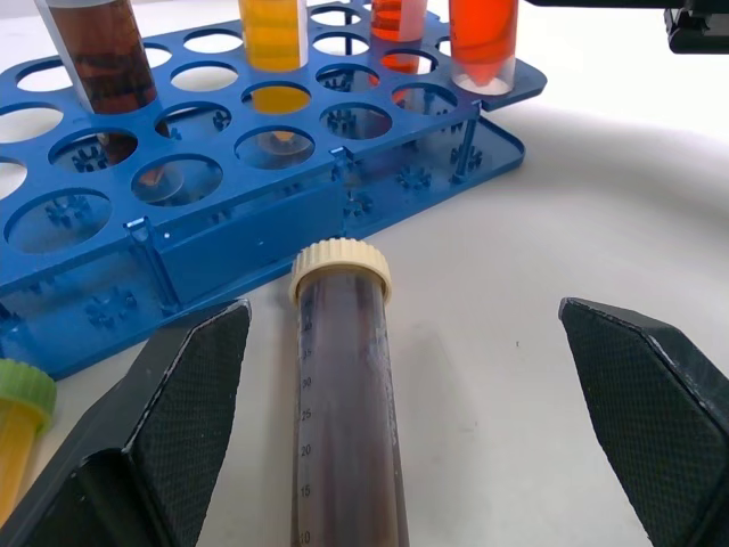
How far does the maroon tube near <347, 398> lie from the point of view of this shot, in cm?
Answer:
About 11.8 cm.
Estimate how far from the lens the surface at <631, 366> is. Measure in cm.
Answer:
Approximately 7.6 cm.
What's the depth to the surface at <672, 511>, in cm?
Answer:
6.6 cm or so.
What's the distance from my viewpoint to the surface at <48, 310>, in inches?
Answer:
Approximately 6.3 in.
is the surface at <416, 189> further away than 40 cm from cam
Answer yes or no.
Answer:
no
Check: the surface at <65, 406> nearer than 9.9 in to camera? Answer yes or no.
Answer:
yes
